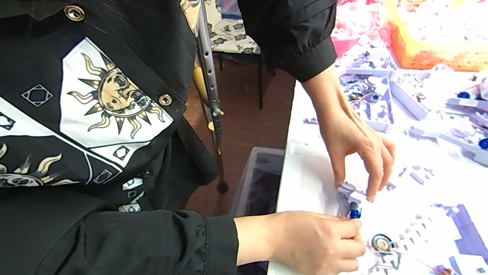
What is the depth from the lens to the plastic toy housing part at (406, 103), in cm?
48.0
